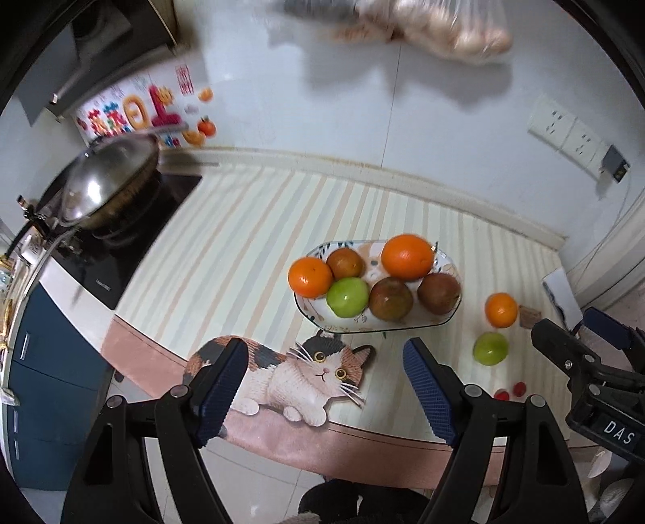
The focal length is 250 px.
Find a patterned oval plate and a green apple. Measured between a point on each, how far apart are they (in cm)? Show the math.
Patterned oval plate: at (317, 310), depth ≈ 37.3 cm
Green apple: at (348, 295), depth ≈ 33.8 cm
Offset in the image plane ≈ 5.0 cm
Depth offset = 37.3 - 33.8 = 3.5 cm
Total distance = √(offset in the image plane² + depth offset²) = √(5.0² + 3.5²) = 6.1 cm
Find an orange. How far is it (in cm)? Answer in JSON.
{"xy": [408, 255], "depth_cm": 35.0}
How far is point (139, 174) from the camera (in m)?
0.372
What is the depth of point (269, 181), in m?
0.545
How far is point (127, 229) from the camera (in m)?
0.431
